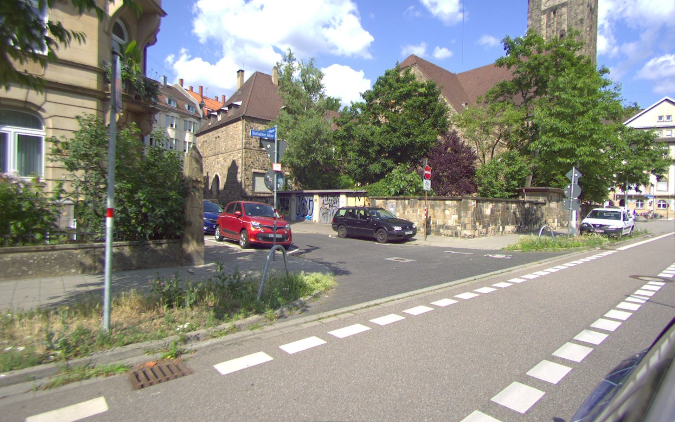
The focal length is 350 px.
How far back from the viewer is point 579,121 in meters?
14.8

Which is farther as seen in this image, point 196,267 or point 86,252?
point 196,267

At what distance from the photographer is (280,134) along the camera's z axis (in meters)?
31.6

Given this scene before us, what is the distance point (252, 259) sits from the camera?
30.4ft

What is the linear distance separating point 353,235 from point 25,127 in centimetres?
1304

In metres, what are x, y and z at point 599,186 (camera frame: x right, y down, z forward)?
(20.27, -1.51, 26.54)

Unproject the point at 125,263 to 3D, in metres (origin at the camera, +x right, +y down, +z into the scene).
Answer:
(-4.23, 1.10, 7.12)

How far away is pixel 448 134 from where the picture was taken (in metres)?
23.1

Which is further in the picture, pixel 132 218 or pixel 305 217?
pixel 305 217

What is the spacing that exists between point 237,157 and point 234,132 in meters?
2.57

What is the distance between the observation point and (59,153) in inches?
285

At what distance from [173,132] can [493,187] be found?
2100 inches

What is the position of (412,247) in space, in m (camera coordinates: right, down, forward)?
(2.97, 1.47, 13.03)

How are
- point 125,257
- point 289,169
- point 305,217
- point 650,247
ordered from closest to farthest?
point 125,257 → point 650,247 → point 305,217 → point 289,169

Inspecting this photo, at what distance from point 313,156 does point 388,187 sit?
11.5 meters

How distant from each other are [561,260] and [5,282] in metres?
12.9

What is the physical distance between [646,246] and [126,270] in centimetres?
1830

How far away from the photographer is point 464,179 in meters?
22.6

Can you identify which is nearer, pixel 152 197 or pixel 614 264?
pixel 152 197

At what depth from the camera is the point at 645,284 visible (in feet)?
22.9

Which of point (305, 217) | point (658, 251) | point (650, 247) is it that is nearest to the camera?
point (658, 251)

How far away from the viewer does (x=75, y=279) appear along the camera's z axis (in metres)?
6.21

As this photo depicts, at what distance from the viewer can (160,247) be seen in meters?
7.58
